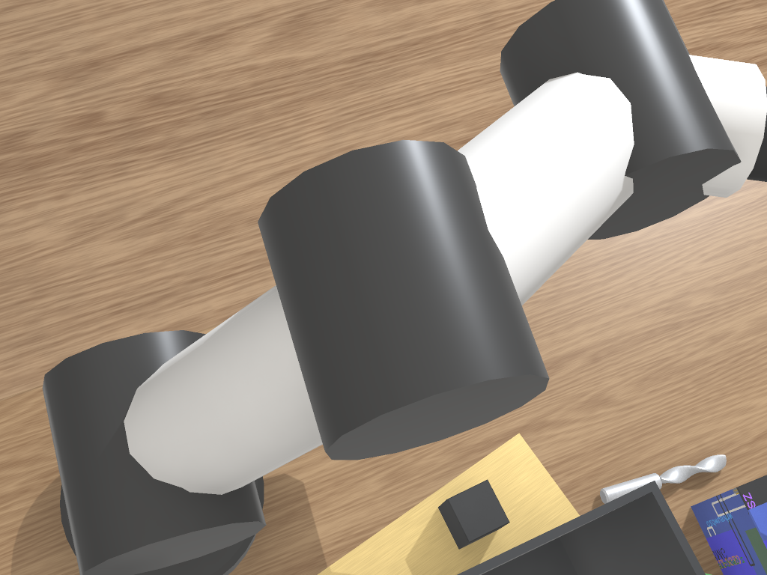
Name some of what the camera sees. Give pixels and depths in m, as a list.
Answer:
- block (473, 513): 0.674 m

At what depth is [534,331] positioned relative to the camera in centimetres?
76.8

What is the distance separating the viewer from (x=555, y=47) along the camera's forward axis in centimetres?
53.2

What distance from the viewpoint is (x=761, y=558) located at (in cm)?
66.4

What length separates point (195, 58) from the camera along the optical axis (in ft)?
5.834

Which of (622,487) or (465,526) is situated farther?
(622,487)

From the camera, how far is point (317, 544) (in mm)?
684

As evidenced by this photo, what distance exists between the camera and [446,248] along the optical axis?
0.399m

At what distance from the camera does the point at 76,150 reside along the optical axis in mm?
1677

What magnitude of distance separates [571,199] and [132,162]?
1.330 meters

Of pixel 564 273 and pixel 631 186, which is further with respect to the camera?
pixel 564 273

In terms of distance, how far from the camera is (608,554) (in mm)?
637

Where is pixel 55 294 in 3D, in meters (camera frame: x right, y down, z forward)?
(-0.516, 0.011, 1.577)

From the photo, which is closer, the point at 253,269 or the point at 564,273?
the point at 564,273

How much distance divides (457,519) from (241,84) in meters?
1.252

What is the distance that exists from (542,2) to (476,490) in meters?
1.458

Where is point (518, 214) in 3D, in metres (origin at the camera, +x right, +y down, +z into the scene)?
(0.060, -0.032, 0.442)

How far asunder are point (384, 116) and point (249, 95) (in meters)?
0.241
